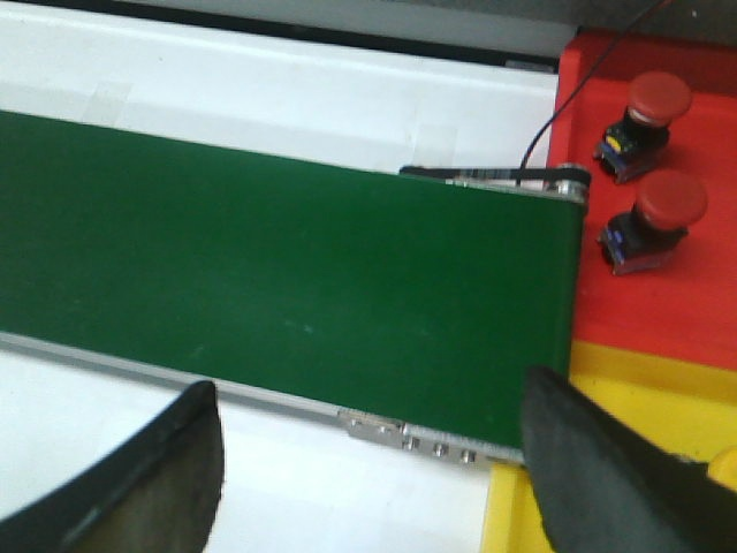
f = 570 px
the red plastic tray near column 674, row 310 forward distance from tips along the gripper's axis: 23.7 centimeters
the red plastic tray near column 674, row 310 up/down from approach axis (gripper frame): Down: 8.6 centimeters
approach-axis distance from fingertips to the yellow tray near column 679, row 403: 19.5 centimeters
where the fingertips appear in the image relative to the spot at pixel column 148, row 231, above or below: Below
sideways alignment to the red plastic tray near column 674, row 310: Right: 19.4 centimeters
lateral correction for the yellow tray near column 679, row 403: Right
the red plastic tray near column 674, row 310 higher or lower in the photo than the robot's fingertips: Higher
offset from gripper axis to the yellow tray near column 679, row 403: Right: 18.4 centimeters and down: 12.8 centimeters
